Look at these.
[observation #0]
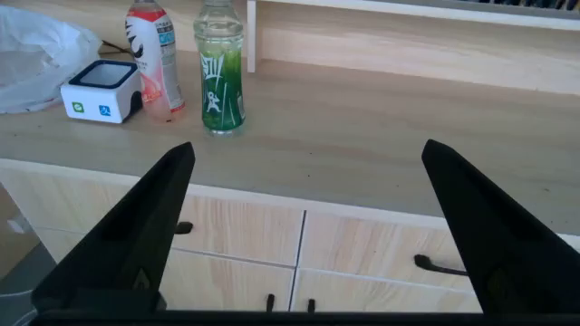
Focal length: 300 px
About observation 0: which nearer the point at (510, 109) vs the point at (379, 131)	point at (379, 131)
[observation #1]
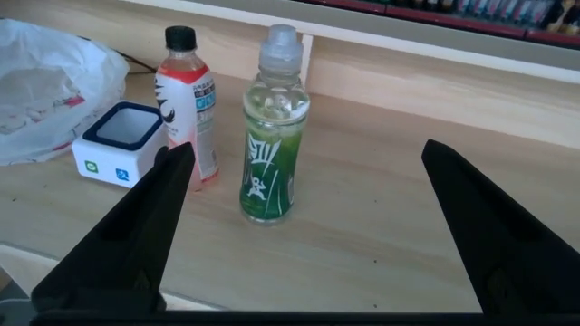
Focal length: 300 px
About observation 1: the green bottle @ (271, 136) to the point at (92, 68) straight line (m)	0.481
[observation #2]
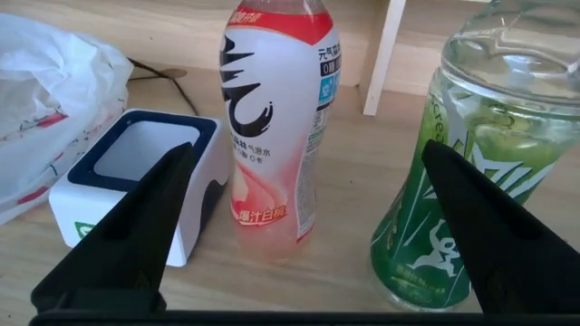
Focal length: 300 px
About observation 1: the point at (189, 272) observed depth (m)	0.329
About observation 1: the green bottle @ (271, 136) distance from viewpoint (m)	0.290
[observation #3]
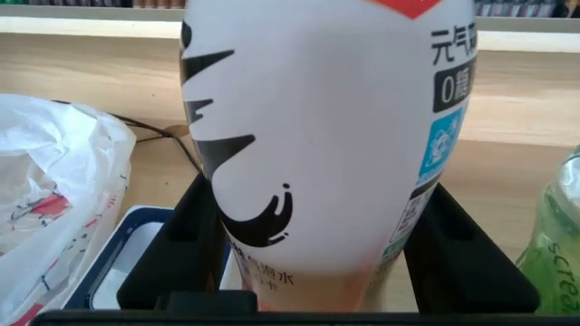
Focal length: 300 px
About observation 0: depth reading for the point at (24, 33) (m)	0.643
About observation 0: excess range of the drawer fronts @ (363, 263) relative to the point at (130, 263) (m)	0.401
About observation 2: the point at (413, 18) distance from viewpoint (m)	0.419
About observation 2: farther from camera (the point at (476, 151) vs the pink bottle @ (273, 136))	pink bottle @ (273, 136)
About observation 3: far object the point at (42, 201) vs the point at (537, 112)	point at (537, 112)
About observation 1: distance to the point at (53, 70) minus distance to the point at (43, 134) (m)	0.147
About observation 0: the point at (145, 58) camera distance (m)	0.434
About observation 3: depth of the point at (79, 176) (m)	0.341
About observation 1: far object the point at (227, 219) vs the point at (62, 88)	point at (62, 88)
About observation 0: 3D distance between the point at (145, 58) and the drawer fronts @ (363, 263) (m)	0.452
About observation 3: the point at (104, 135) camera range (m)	0.342
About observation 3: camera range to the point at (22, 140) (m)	0.361
